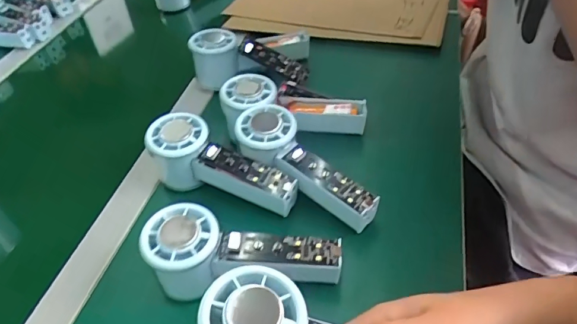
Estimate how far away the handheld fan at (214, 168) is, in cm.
40.2
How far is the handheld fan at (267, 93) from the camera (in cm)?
45.2
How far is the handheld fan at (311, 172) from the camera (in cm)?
38.9
